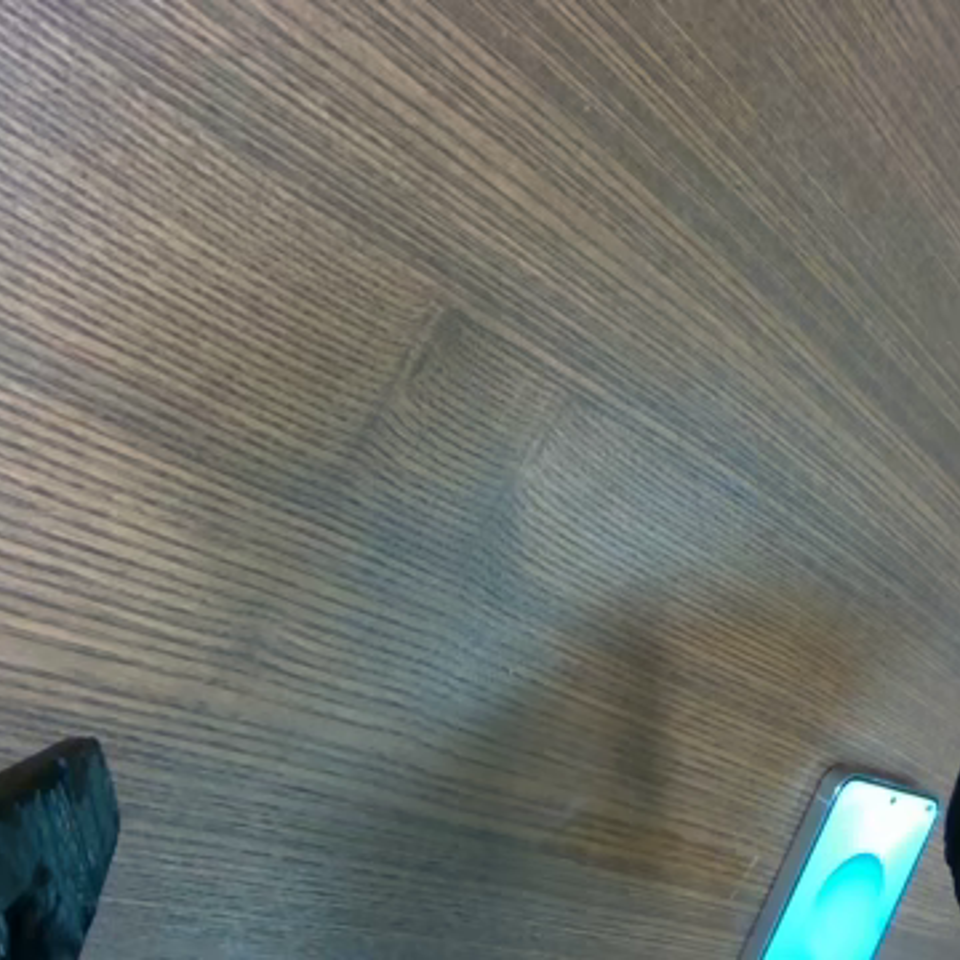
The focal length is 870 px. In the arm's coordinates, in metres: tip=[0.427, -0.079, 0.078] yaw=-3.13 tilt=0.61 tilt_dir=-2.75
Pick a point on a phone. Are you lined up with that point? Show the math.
Phone: pixel (860, 838)
Where the gripper would land if it went straight down: (285, 555)
Gap right in the image: about 0.187 m
Gap up in the image: about -0.134 m
Image right, in the arm's axes = (cos(yaw), sin(yaw)) = (cos(-3.13), sin(-3.13)) = (-1.000, -0.012)
Image up, in the arm's axes = (-sin(yaw), cos(yaw)) = (0.012, -1.000)
Move = gap right * image right + gap up * image up = 0.187 * (-1.000, -0.012) + (-0.134) * (0.012, -1.000) = (-0.189, 0.132) m
Goal = tip + move = (0.427, -0.079) + (-0.189, 0.132) = (0.238, 0.053) m
Length of the move = sqrt((-0.189)^2 + 0.132^2) = 0.231 m
Lined up (within 0.02 m)? 0.231 >= 0.02, so no
